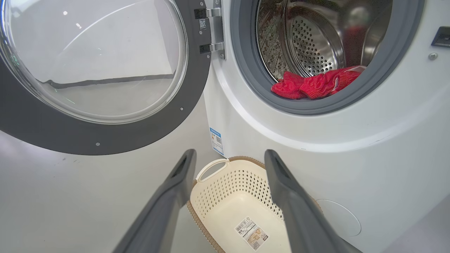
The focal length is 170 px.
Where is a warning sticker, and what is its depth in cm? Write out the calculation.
Position in the image: (252, 233)
Opposite edges: (244, 240), (258, 226)
Size in pixels = √((258 − 244)² + (240 − 226)²) = 20 px
Real size ≈ 5.0 cm
Distance = focal length × real size / size in pixels = 170 × 5.0 / 20 = 42.5 cm
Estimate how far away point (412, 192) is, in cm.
24.9
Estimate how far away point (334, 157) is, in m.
0.33
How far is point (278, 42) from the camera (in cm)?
60.7
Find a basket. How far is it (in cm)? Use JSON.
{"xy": [236, 213], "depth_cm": 49.6}
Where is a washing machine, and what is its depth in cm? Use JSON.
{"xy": [107, 75], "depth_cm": 35.0}
